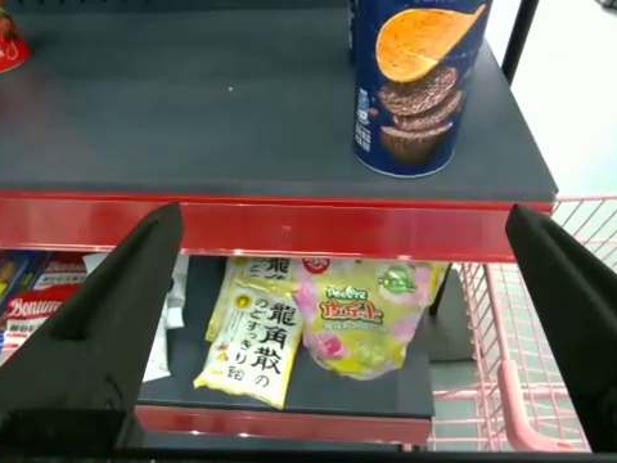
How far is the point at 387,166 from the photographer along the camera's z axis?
0.258 metres

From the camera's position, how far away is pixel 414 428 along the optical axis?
1.856 feet

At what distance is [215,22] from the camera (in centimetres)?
45.6

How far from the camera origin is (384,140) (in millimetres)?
246

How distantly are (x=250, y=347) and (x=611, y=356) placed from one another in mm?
562

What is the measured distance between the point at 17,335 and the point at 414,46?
2.248 ft

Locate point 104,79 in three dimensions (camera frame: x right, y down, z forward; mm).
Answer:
(-179, -133, 368)

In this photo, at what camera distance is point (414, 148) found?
0.244 m

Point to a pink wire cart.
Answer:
[510, 396]

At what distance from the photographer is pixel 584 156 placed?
6.025ft

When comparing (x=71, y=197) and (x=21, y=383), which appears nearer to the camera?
(x=21, y=383)

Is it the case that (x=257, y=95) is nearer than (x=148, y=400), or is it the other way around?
(x=257, y=95)

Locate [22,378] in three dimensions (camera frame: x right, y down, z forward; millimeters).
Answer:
(-48, 24, 70)

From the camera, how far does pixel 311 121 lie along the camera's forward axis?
307mm

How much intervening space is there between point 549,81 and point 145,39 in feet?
7.735

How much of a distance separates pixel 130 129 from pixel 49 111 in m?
0.080

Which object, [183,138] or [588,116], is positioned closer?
[183,138]

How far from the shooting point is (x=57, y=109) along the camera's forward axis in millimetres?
334
